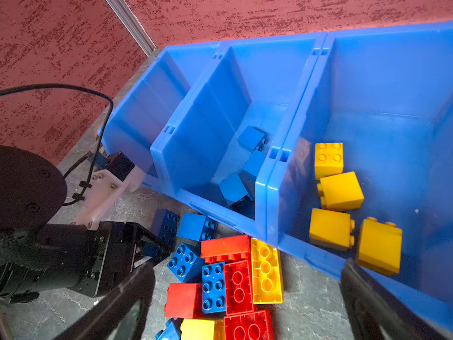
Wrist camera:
### Would the gripper's fingertips need to travel 30 cm or less in a straight line to reach the yellow lego near <381, 237>?
yes

### Determine whether the gripper lies to the right or left of the yellow square brick near <331, 224> in image coordinates.
left

### Would a 5.3 cm forward shift leave the gripper's fingertips short of the yellow square brick near <331, 224>?
yes

